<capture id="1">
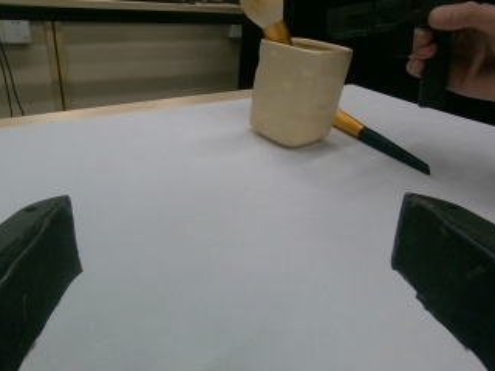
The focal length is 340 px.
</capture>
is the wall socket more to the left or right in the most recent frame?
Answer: Left.
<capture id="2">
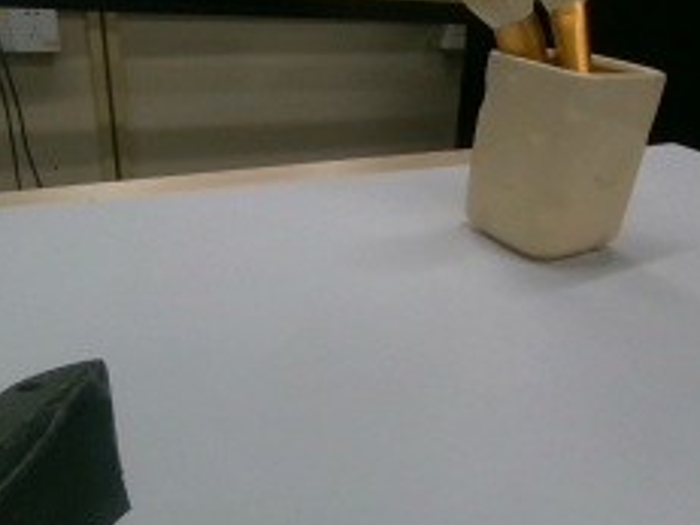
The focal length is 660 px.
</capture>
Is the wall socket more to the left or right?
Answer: Left.
